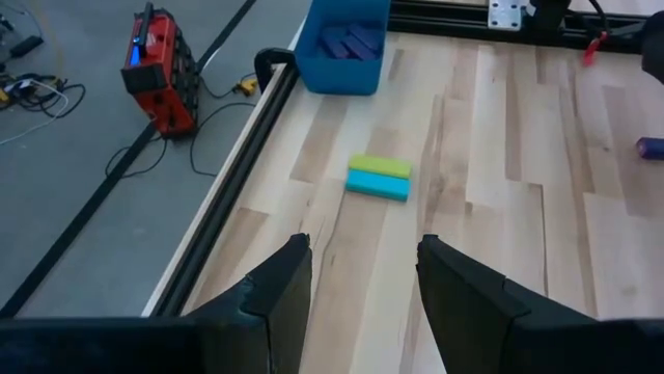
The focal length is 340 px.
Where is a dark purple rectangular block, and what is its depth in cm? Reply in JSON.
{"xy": [367, 35], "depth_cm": 57.1}
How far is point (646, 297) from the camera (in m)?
0.326
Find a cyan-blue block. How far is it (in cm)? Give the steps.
Position in the image: (390, 187)
Edge pixels: (348, 179), (408, 191)
Span in pixels = sqrt((408 - 348)^2 + (191 - 179)^2) = 61 px
Real span ≈ 7.3 cm
Depth = focal length * real span / span in pixels = 340 * 7.3 / 61 = 40.7 cm
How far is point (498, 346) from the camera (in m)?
0.062
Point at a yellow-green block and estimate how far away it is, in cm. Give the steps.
Position in the image: (386, 166)
Edge pixels: (350, 160), (410, 171)
Span in pixels = sqrt((410 - 350)^2 + (171 - 160)^2) = 61 px
Real span ≈ 7.6 cm
Depth = focal length * real span / span in pixels = 340 * 7.6 / 61 = 42.4 cm
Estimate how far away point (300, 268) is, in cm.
8.4
